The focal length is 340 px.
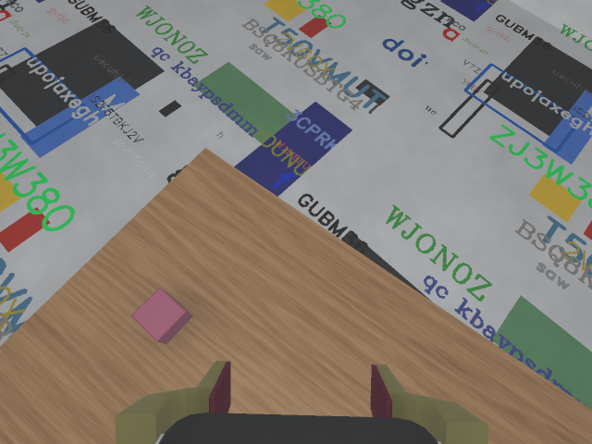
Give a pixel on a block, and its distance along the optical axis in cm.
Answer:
[161,316], 20.8 cm

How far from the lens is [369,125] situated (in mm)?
307

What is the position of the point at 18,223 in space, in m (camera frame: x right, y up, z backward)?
(-0.203, -0.001, -0.250)

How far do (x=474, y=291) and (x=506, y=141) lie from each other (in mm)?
150

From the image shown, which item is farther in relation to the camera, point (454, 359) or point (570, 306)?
point (570, 306)

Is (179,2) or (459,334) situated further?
(179,2)

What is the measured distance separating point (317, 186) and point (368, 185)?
0.139 feet

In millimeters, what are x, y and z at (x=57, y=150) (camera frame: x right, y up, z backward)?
(-192, 58, -276)

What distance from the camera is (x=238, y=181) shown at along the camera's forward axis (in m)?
0.274

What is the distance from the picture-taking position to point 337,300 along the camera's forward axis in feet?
0.794

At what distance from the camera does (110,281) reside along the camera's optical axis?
0.237 meters

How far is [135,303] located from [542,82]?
0.420m

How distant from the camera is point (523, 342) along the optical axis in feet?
0.788

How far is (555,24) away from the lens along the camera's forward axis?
379 millimetres

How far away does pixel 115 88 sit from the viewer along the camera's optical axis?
0.305 m

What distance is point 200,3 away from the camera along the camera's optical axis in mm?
355

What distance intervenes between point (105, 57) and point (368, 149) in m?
0.257

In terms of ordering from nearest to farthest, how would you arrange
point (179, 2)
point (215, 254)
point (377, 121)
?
1. point (215, 254)
2. point (377, 121)
3. point (179, 2)
